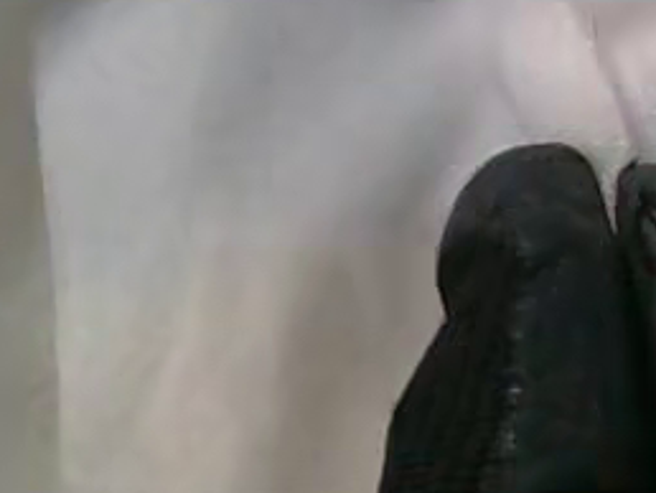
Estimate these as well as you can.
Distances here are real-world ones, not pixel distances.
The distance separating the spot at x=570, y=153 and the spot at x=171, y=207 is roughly four centimetres.
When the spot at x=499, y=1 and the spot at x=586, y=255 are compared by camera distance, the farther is the spot at x=499, y=1.
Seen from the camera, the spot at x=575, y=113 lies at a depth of ten centimetres.
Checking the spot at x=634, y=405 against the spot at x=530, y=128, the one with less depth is the spot at x=634, y=405.
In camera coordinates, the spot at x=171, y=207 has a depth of eleven centimetres.
